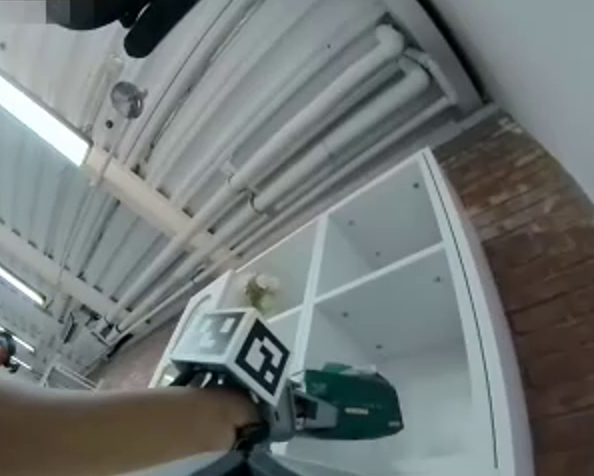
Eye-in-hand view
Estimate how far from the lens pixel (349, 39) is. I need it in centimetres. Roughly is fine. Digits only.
147
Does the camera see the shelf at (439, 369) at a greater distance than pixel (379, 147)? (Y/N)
N
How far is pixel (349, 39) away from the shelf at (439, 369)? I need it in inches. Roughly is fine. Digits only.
62
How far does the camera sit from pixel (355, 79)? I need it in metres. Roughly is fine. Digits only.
1.22
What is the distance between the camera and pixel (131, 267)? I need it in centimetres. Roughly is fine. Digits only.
285
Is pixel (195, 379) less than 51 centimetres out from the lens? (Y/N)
Y
